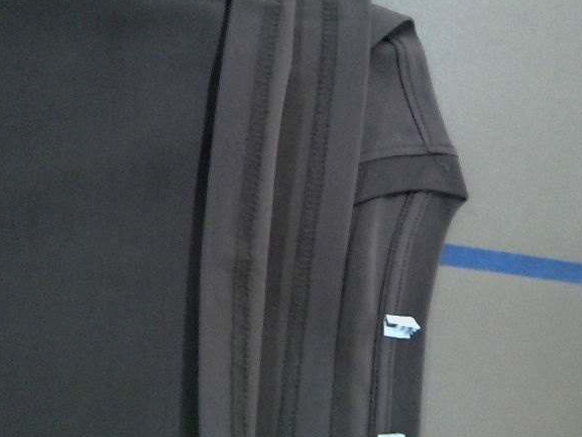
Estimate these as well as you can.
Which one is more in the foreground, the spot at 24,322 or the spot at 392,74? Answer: Should be the spot at 24,322.
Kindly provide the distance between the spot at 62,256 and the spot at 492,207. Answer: Estimated: 187mm.
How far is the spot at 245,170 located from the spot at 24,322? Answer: Roughly 102mm in a straight line.
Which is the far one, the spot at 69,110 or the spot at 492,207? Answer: The spot at 492,207, by depth.
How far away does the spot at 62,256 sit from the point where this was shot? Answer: The spot at 62,256 sits about 177mm away.
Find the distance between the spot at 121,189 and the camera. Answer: It's 184mm away.
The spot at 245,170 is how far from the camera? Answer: 192mm or so.
